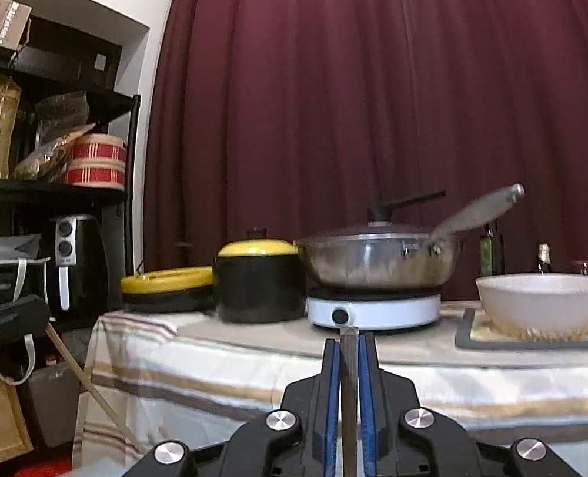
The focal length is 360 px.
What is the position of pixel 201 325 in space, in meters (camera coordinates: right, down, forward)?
(-0.201, 0.183, 0.742)

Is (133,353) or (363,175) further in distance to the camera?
(363,175)

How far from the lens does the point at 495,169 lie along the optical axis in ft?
2.658

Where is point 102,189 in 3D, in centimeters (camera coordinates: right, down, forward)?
(-62.7, -16.4, 104.3)

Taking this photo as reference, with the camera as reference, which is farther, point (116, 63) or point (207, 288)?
point (116, 63)

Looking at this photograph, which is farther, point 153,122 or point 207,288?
point 153,122

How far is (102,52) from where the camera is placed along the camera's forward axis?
1273 mm

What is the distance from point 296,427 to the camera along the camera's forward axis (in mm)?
74

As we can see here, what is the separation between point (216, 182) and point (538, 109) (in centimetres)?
103.8

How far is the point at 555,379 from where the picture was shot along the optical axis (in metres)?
0.331

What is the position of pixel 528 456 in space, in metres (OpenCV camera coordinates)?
(0.047, 0.045, 0.052)

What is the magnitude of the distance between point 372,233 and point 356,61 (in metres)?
0.708

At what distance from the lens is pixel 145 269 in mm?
1264

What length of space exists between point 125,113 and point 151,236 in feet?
1.580

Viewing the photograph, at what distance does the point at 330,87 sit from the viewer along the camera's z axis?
102.6cm

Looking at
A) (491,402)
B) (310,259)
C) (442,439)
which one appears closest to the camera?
(442,439)

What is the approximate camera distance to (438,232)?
46.4 cm

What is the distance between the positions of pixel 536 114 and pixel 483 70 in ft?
0.613

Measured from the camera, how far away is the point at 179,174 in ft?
4.160

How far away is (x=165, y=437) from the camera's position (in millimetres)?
624

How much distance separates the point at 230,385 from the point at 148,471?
0.518m

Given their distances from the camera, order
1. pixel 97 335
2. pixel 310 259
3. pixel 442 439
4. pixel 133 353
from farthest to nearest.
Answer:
pixel 97 335 > pixel 133 353 > pixel 310 259 > pixel 442 439

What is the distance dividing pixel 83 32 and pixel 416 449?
1725 mm
